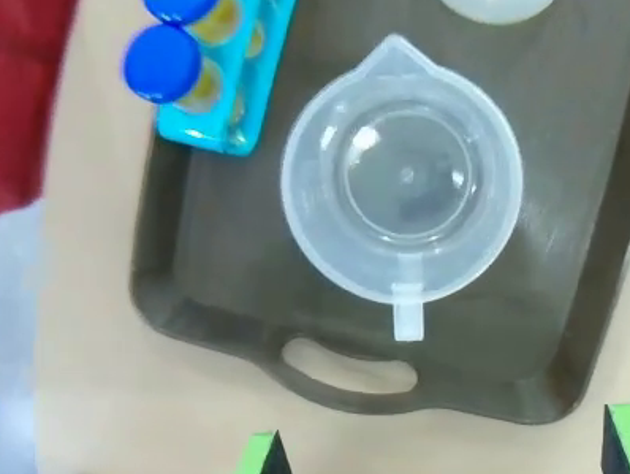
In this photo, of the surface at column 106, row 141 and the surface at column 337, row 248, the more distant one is the surface at column 106, row 141.
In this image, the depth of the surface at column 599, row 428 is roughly 0.339 metres.
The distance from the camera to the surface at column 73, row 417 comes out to 0.410 metres.
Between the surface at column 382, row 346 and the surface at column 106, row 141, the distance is 0.226 metres.
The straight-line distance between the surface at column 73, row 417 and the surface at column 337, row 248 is 0.295 metres.
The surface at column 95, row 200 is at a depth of 0.377 metres.
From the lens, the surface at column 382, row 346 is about 0.353 metres away.
